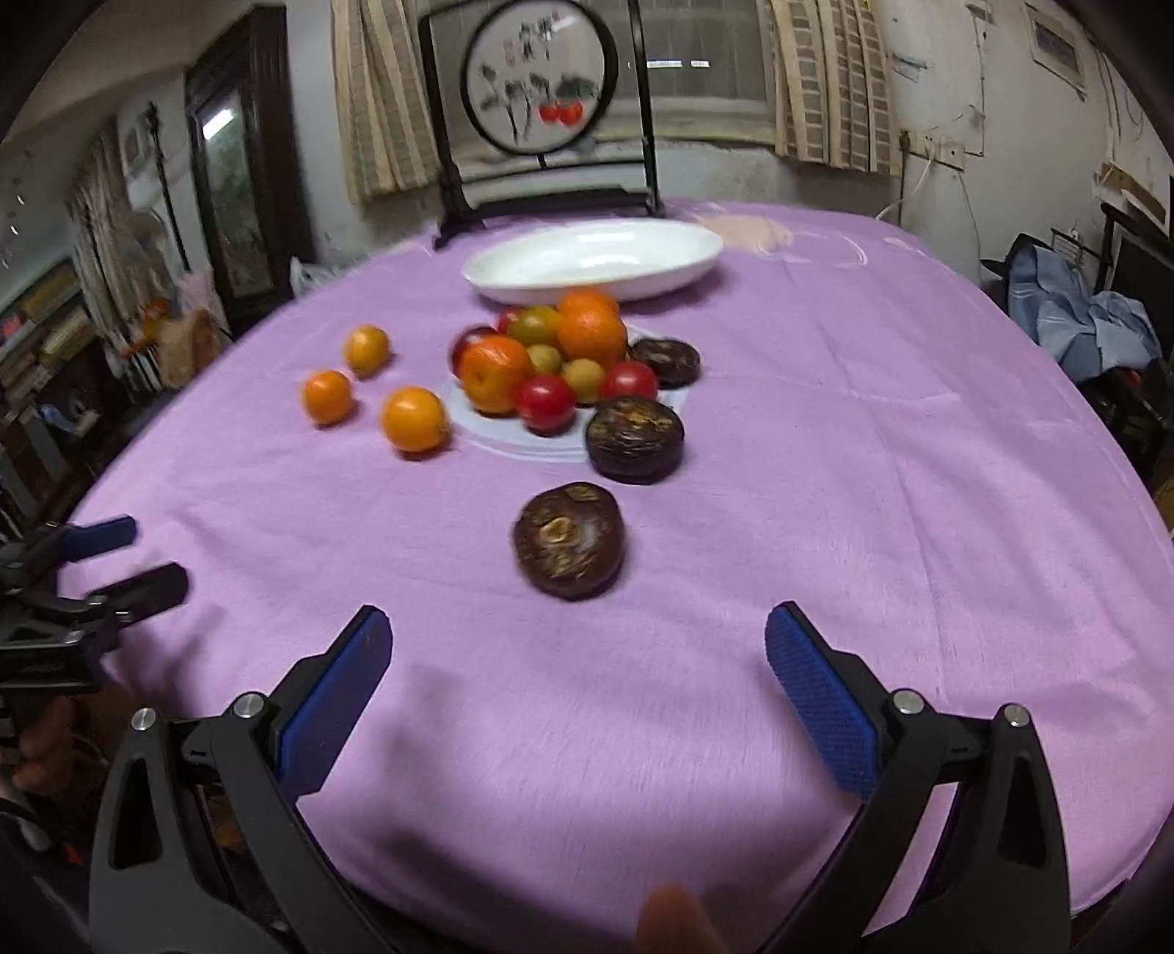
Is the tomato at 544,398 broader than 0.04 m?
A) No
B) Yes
A
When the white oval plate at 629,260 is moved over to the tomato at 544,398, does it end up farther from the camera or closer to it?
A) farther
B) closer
B
